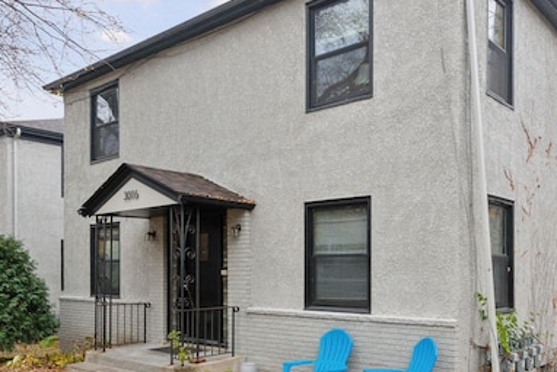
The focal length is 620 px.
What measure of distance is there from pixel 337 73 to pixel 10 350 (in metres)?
8.67

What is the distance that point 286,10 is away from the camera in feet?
30.1

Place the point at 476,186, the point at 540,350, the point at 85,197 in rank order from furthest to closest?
the point at 85,197, the point at 540,350, the point at 476,186

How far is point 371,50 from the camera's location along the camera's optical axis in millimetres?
8066

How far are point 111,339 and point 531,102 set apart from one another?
8.48 metres

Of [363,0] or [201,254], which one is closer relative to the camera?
[363,0]

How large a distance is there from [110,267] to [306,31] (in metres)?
5.78

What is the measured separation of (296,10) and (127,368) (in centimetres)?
593

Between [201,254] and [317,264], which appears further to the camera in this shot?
[201,254]

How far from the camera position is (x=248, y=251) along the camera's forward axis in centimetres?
937

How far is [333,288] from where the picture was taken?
834 centimetres

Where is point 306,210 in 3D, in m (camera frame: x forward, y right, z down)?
(8.69, 0.41, 0.35)

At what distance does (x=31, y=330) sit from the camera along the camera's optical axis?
498 inches

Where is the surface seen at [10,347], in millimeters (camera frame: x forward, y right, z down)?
(12349, -5177, 3140)

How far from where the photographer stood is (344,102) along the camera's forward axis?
27.3ft

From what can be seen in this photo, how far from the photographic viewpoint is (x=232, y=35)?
10.0 meters

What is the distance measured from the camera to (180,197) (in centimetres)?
860

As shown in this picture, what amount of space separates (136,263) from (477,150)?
22.7 ft

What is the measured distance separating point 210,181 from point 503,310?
192 inches

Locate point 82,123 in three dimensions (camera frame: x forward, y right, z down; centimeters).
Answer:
(1346, -417, -134)

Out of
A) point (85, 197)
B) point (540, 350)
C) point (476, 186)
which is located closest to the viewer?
point (476, 186)

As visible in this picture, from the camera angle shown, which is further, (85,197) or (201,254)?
(85,197)

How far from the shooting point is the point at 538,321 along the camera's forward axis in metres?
9.18
